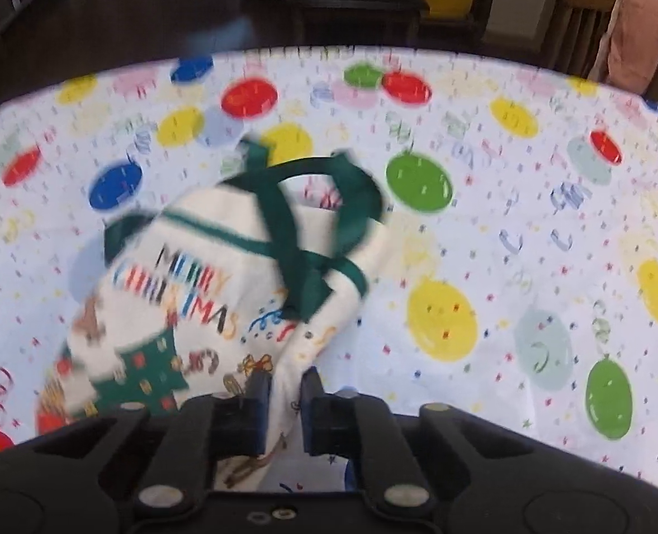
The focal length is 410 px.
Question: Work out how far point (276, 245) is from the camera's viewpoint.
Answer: 18.2 cm

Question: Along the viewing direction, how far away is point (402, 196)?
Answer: 25.9 cm

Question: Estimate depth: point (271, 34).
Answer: 169.8 cm

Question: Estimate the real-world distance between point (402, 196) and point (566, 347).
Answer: 13.7 cm

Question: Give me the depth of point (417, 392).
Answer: 19.7 cm

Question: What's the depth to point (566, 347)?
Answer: 21.1 cm

